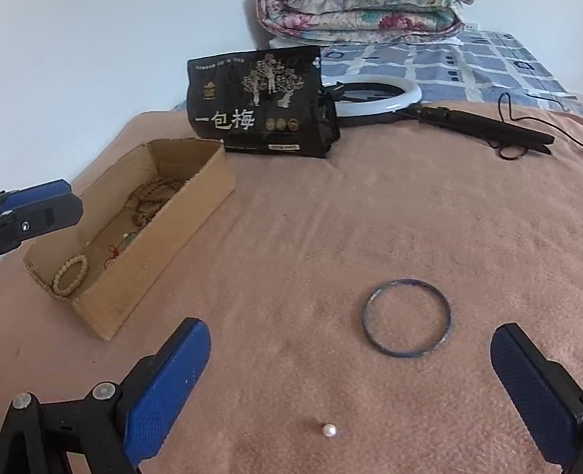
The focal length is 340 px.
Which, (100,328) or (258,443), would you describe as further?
(100,328)

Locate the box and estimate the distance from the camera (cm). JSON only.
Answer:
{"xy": [152, 258], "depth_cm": 32.4}

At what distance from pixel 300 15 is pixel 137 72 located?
0.63 metres

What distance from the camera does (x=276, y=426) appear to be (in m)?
0.21

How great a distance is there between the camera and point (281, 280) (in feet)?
1.01

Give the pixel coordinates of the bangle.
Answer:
(407, 317)

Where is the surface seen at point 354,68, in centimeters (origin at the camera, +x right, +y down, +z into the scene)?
(15.1, -43.4, 79.0)

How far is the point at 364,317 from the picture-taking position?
0.26 metres

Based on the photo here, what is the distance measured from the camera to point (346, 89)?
658 mm

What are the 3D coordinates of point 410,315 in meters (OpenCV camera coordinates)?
(0.091, 0.063, 0.250)

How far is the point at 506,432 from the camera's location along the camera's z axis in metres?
0.16

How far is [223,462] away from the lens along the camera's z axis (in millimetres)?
196

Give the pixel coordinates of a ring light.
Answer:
(384,95)

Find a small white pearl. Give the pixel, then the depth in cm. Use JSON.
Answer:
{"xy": [330, 430], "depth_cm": 19.7}

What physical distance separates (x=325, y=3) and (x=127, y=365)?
1178mm

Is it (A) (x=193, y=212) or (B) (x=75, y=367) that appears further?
(A) (x=193, y=212)

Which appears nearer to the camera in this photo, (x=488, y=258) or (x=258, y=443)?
(x=258, y=443)

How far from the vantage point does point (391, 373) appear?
0.724 ft

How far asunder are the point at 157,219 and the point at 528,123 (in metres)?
0.54

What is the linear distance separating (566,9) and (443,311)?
1682mm

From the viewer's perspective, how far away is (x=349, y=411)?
208 mm
